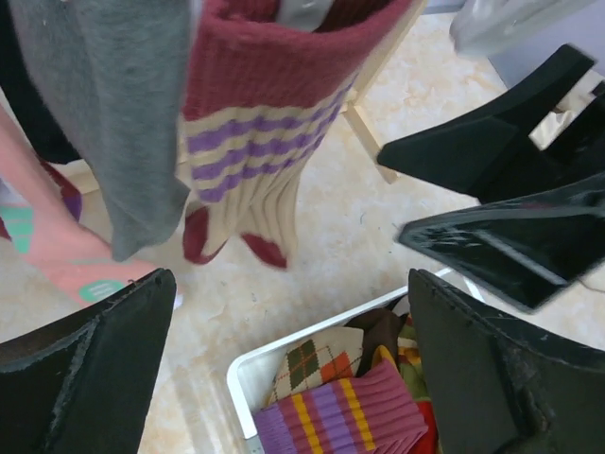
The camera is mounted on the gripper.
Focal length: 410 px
(1) Work out how far the point at (547, 78) is from the point at (438, 308). (in centimetres) Use a full sentence.
Solution: The distance separating the point at (547, 78) and the point at (438, 308) is roughly 17.8 cm.
(2) Work out how far the point at (88, 192) is from the point at (466, 145). (in centimetres) Use a full sentence.
Solution: The distance separating the point at (88, 192) and the point at (466, 145) is roughly 40.0 cm.
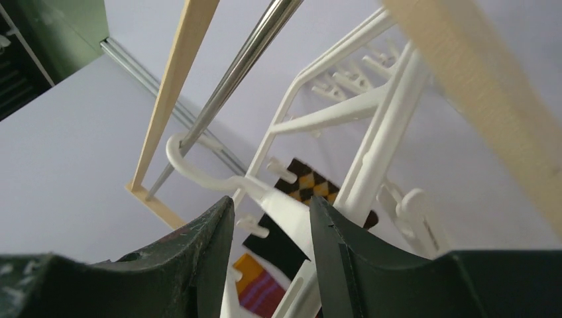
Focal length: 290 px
(3) Work out how far the metal pole at pixel (246, 59) is from the maroon-striped sock at pixel (262, 288). (in centimetres) Use a full sentence.
Solution: The distance separating the metal pole at pixel (246, 59) and the maroon-striped sock at pixel (262, 288) is roughly 37.2 cm.
(4) Work out how far the point at (201, 68) is from the point at (364, 248). (in centimetres) Use a full sentence.
Solution: The distance separating the point at (201, 68) and the point at (364, 248) is roughly 62.1 cm.
